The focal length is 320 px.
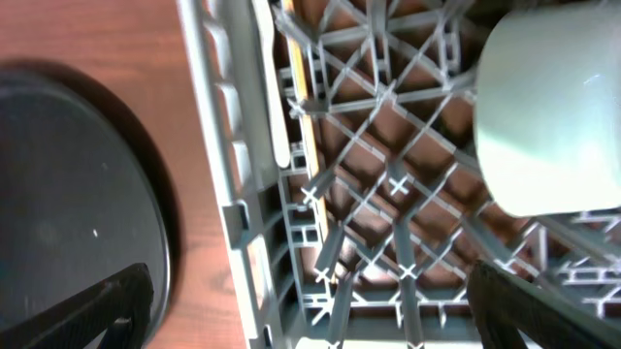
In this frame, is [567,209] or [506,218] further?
[506,218]

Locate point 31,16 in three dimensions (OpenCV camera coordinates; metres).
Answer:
(-0.284, -0.161, 0.322)

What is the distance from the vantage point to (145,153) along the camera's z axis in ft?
1.055

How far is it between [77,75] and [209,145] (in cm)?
23.5

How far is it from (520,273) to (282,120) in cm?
22.9

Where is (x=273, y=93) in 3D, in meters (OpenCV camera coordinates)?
(-0.028, -0.065, 0.258)

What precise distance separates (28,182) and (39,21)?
0.582ft

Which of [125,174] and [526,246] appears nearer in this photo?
[526,246]

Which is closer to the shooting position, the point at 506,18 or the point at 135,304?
the point at 135,304

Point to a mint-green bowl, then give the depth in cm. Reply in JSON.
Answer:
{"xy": [543, 108], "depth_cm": 14.5}

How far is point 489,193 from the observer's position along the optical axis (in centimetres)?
24.7

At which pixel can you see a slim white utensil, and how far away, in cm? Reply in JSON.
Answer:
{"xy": [271, 89], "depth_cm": 25.8}

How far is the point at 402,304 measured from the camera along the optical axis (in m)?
0.267

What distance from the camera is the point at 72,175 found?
1.128 feet

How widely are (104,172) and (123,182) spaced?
26 mm

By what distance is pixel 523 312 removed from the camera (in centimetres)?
7.1

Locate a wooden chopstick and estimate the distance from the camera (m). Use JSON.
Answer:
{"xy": [300, 92], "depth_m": 0.258}

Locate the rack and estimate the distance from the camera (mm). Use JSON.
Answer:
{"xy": [230, 215], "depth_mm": 203}

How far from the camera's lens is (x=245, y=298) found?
8.22 inches

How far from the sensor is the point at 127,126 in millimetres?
321

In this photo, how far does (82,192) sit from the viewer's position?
34.5cm
